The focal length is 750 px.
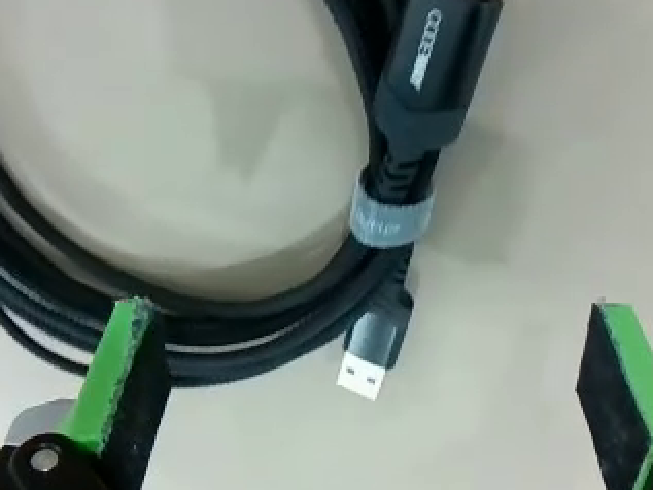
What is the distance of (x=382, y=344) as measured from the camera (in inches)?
7.44

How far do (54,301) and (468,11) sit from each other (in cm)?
13.8

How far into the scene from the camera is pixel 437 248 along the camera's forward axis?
0.179 m

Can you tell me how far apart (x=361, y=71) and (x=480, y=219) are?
49 millimetres

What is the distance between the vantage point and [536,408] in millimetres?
202

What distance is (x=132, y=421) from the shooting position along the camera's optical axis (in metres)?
0.121

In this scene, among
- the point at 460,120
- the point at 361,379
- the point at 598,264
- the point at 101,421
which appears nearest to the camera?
the point at 101,421

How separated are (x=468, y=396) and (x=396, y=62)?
0.355 ft

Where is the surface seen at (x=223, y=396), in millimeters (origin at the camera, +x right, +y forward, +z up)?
(-31, 223, -46)

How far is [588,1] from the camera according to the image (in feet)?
0.460

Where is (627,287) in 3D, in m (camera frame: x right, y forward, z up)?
(0.074, 0.175, -0.011)

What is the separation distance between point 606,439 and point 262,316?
3.66 inches

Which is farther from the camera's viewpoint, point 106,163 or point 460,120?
point 106,163

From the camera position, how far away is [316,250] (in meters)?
0.187

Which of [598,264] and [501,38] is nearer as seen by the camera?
[501,38]

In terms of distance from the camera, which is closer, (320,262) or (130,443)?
(130,443)

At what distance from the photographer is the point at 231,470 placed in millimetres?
244

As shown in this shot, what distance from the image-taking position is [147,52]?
0.167 metres

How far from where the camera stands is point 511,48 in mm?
149

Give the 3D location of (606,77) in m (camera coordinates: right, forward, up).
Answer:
(0.060, 0.148, 0.035)

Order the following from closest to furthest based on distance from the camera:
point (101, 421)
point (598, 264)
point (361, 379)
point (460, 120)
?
point (101, 421), point (460, 120), point (598, 264), point (361, 379)

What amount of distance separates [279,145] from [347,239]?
0.090 ft

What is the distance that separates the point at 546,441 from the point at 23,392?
0.176 meters
